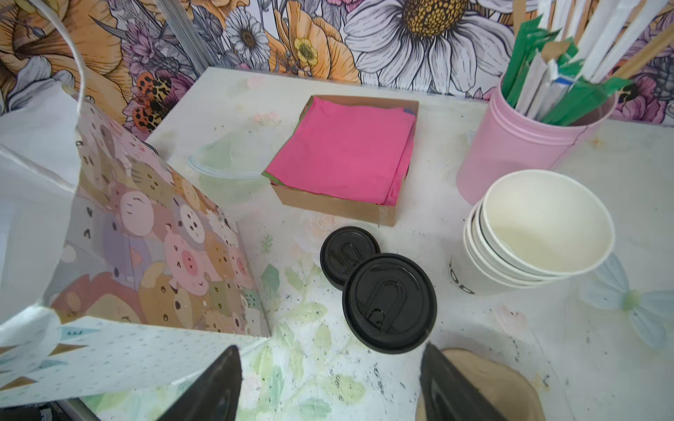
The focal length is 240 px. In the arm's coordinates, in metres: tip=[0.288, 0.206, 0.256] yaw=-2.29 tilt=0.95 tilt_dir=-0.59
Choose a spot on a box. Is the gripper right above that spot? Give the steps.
Box: pixel (370, 212)
Spot straight below the gripper: (366, 351)
Offset right in the image ≈ 0.020 m
Offset up in the image ≈ 0.178 m
Image right, in the arm's axes = (cos(yaw), sin(yaw)) = (cos(-2.29), sin(-2.29)) = (-0.659, -0.752)
Image up, in the arm's axes = (-sin(yaw), cos(yaw)) = (0.752, -0.659)
Move = offset right × image right + offset up × image up = 0.020 × (-0.659, -0.752) + 0.178 × (0.752, -0.659) = (0.121, -0.132) m
New position = tip + move = (0.288, 0.206) + (0.121, -0.132) = (0.409, 0.074) m
Length of the move = √(0.121² + (-0.132)²) = 0.179 m
Lined up (within 0.02 m)? 0.179 ≥ 0.02, so no
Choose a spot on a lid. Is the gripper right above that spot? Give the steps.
Lid: pixel (389, 304)
Spot straight below the gripper: (366, 351)
Offset right in the image ≈ 0.031 m
Offset up in the image ≈ 0.036 m
Image right, in the arm's axes = (cos(yaw), sin(yaw)) = (cos(-2.29), sin(-2.29)) = (-0.659, -0.752)
Image up, in the arm's axes = (-sin(yaw), cos(yaw)) = (0.752, -0.659)
Move = offset right × image right + offset up × image up = 0.031 × (-0.659, -0.752) + 0.036 × (0.752, -0.659) = (0.007, -0.047) m
New position = tip + move = (0.288, 0.206) + (0.007, -0.047) = (0.295, 0.159) m
Length of the move = √(0.007² + (-0.047)²) = 0.048 m
Lined up (within 0.02 m)? 0.048 ≥ 0.02, so no
